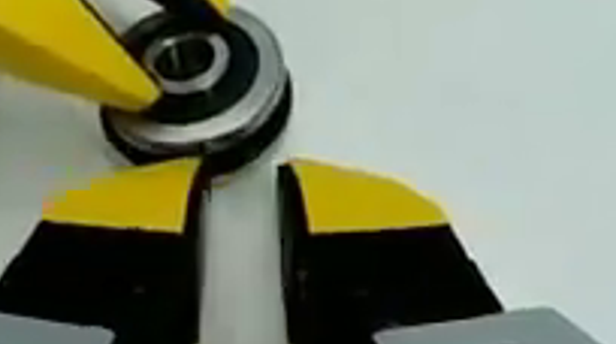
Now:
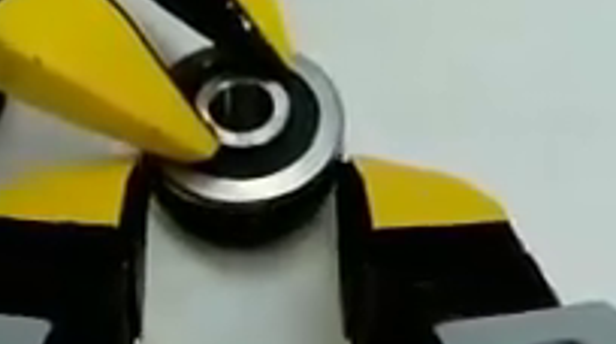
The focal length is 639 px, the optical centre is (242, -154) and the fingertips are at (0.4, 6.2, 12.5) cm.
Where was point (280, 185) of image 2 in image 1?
[222, 125]
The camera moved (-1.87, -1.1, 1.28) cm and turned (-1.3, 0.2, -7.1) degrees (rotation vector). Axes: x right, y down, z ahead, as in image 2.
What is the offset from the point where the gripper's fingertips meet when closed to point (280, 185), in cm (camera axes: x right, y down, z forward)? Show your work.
Match in image 1: (222, 125)
Lens distortion: too large to triangulate
Depth by eye ≈ 10.8 cm
Right of the camera ≈ 0.7 cm
Down from the camera ≈ 6.4 cm
Offset = (right, down, depth) − fingertips = (0.7, 6.4, 10.8) − (0.4, 6.2, 12.5) = (0.3, 0.2, -1.7) cm
Between the fingers? yes
